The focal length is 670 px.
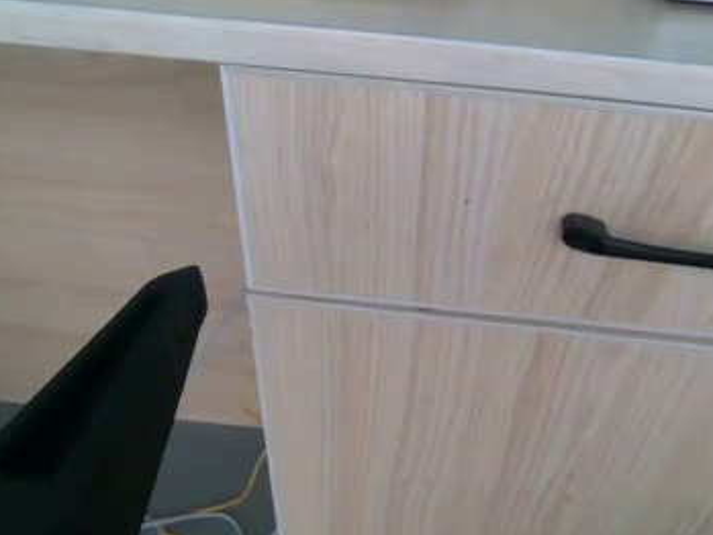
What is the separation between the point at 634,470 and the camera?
45.3 centimetres

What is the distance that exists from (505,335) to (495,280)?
0.136 ft

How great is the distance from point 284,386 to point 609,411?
0.705ft

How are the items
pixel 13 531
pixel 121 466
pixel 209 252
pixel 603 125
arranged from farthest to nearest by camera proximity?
pixel 209 252 → pixel 603 125 → pixel 121 466 → pixel 13 531

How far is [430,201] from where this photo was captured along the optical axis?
0.350 meters

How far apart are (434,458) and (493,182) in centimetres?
23.3

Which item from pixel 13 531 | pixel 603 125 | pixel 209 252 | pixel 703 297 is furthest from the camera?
pixel 209 252

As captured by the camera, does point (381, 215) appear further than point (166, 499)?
No

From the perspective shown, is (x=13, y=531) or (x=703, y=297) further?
(x=703, y=297)

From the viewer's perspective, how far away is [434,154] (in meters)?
0.331

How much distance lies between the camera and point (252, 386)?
125.3cm

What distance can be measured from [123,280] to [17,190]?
20.0 centimetres

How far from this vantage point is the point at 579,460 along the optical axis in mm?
457

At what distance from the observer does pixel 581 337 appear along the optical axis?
0.387 metres

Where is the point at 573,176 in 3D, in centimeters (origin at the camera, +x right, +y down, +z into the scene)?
(10.6, -4.4, 32.7)

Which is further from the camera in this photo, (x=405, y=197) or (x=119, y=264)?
(x=119, y=264)

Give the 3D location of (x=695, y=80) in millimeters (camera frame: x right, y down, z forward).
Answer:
(142, -78, 278)

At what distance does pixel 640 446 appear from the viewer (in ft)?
1.431

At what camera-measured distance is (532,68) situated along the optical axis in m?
0.292

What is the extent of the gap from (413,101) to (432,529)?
1.227 ft

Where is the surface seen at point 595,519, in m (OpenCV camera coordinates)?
(0.185, 0.196, 0.500)

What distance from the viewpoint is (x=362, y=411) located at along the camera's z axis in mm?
463

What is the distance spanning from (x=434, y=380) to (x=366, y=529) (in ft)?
0.659
